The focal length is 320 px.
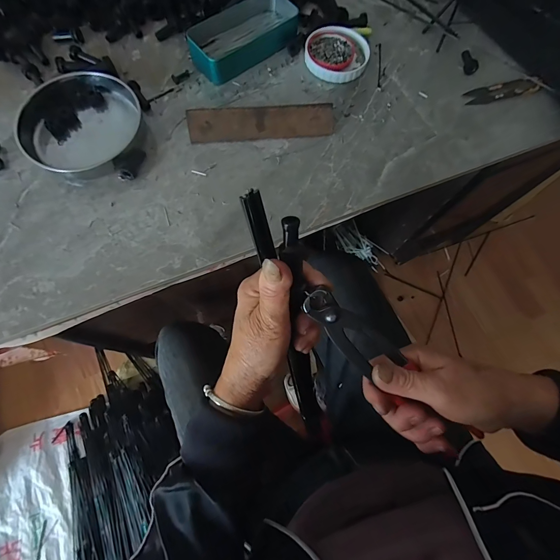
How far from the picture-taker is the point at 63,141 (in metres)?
0.403

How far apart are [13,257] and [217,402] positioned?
11.23 inches

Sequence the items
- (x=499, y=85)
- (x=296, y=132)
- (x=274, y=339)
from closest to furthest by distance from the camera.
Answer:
(x=274, y=339)
(x=296, y=132)
(x=499, y=85)

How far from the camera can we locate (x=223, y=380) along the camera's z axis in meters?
0.270

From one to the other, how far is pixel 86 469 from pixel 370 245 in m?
1.125

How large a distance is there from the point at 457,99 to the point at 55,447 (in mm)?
1336

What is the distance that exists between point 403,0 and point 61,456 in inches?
55.12

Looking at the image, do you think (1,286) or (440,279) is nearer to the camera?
(1,286)

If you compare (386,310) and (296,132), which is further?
(386,310)

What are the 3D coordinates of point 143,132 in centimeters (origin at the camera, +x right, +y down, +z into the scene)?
(-16.9, -18.2, 39.6)

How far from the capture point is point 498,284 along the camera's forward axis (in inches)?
49.40

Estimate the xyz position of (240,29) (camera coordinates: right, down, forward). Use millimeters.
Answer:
(-58, -364, 465)

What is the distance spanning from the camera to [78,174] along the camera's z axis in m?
0.387

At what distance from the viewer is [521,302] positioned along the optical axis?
128.8 cm

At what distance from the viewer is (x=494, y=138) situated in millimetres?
441

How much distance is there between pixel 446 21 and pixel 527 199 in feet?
2.845

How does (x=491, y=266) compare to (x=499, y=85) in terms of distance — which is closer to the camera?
(x=499, y=85)

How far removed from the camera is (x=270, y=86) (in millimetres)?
444

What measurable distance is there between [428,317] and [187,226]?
3.497 feet

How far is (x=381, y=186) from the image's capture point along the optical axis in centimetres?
40.1

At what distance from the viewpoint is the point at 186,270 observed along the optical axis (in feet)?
1.162

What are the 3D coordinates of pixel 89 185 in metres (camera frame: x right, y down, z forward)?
(-0.228, -0.113, 0.383)

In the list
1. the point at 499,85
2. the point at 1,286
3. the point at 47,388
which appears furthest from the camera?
the point at 47,388
